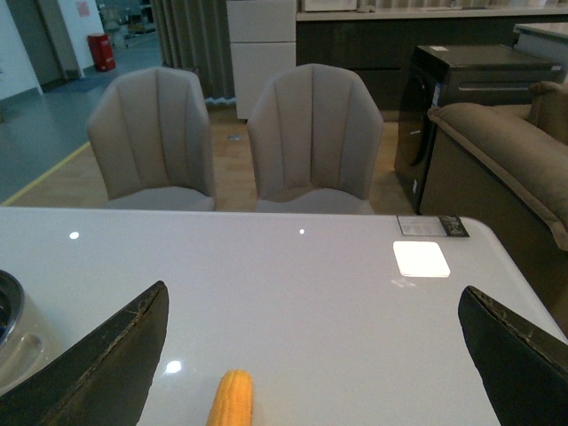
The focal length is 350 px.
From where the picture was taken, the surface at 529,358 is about 0.075 m away.
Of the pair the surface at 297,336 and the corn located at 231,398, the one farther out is the surface at 297,336.
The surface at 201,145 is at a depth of 1.151 m.
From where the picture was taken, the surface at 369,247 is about 0.689 m away.
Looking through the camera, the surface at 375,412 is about 0.414 m away.
